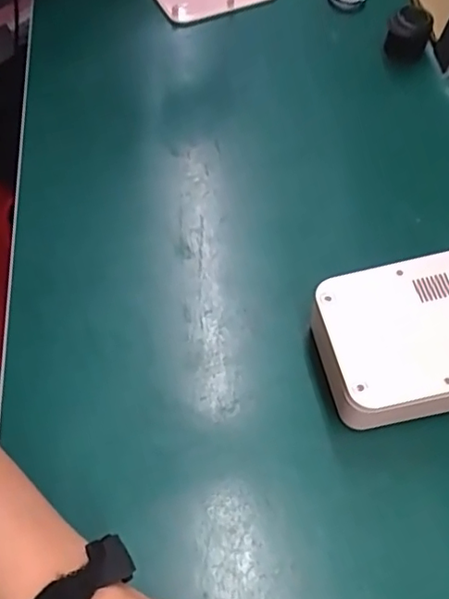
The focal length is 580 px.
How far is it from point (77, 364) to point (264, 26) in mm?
415

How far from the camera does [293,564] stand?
349 millimetres

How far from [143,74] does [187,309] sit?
267 mm

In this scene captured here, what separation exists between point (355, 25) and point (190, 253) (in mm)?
330

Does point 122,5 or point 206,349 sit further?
point 122,5

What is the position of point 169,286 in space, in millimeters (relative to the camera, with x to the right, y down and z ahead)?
(-42, -9, 445)

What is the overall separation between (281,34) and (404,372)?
0.407m

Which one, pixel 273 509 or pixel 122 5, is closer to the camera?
pixel 273 509

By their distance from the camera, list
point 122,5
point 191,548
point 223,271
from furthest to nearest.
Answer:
point 122,5 → point 223,271 → point 191,548

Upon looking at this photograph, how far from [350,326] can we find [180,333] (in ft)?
0.400

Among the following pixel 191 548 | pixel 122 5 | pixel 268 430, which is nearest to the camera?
pixel 191 548

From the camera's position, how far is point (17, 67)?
0.694 m

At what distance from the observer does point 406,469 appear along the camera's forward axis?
0.385m

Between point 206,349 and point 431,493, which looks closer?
point 431,493

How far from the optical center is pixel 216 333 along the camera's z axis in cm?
42.8

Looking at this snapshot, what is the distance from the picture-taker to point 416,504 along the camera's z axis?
37.5 centimetres

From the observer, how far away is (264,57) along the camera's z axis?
0.612 m

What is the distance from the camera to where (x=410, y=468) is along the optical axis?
386 mm

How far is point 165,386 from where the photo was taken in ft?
1.328

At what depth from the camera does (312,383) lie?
0.411 m

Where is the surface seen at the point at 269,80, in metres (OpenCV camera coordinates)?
(0.045, -0.218, 0.601)

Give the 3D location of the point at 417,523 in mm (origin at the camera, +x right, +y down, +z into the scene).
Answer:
(124, 144, 368)

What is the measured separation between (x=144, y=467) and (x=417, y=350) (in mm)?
194
